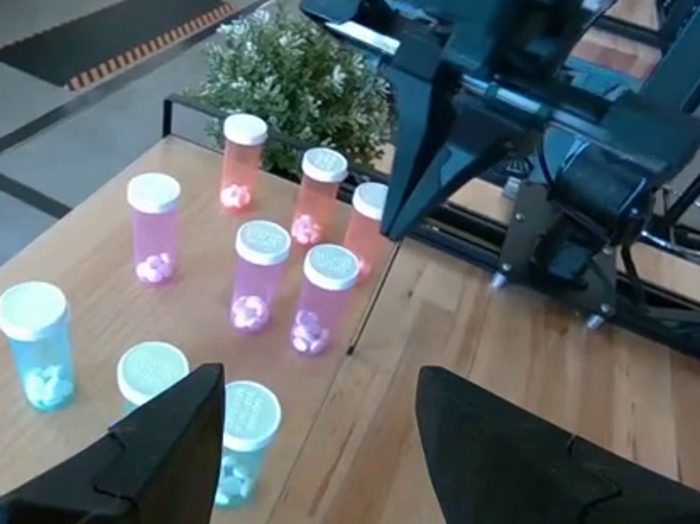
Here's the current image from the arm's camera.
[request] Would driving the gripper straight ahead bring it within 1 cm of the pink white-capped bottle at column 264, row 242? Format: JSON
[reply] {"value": false}
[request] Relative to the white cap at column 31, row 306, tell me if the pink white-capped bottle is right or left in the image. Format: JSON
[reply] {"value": "right"}
